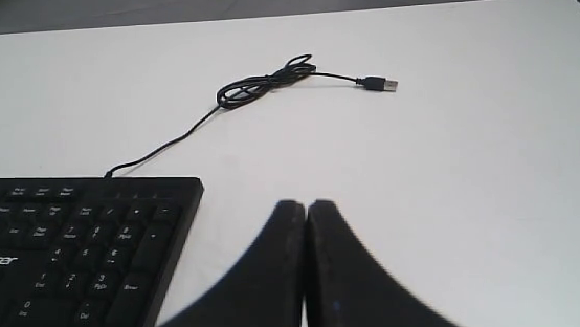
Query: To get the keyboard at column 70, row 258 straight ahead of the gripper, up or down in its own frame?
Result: down
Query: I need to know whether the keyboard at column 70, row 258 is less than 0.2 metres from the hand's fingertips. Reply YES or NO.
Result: NO
